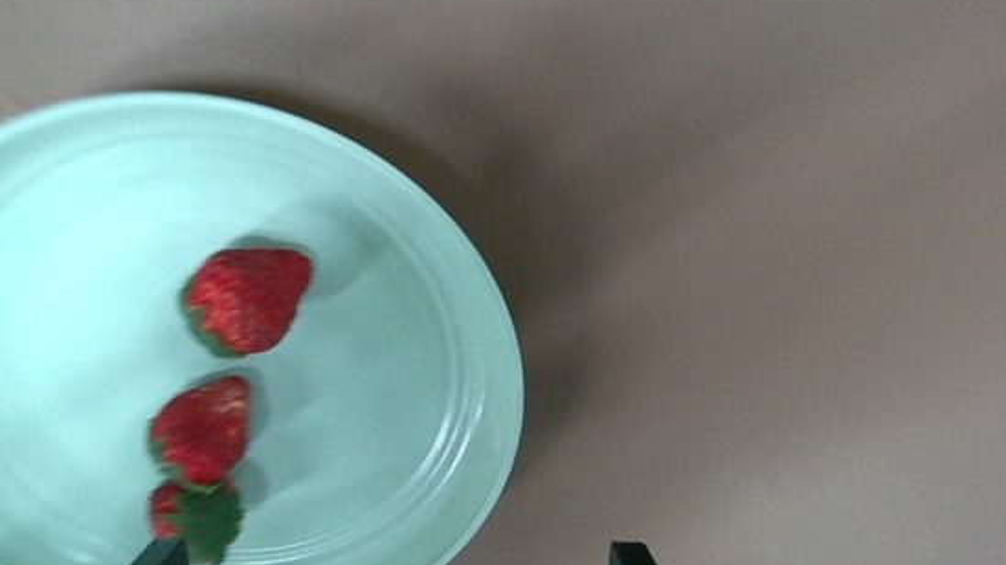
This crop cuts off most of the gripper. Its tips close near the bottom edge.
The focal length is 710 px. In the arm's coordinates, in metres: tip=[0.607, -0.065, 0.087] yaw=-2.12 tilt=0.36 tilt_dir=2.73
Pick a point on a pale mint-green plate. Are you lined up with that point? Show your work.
Pale mint-green plate: pixel (404, 299)
Going straight down, the gripper lands at: (401, 367)
Offset right in the image ≈ 0.002 m
Offset up in the image ≈ 0.025 m
Image right, in the arm's axes = (cos(yaw), sin(yaw)) = (cos(-2.12), sin(-2.12)) = (-0.522, -0.853)
Image up, in the arm's axes = (-sin(yaw), cos(yaw)) = (0.853, -0.522)
Move = offset right * image right + offset up * image up = 0.002 * (-0.522, -0.853) + 0.025 * (0.853, -0.522) = (0.020, -0.015) m
Goal = tip + move = (0.607, -0.065) + (0.020, -0.015) = (0.627, -0.080) m
Distance to move = sqrt(0.020^2 + (-0.015)^2) = 0.025 m
Lined up (within 0.02 m)? 0.025 >= 0.02, so no
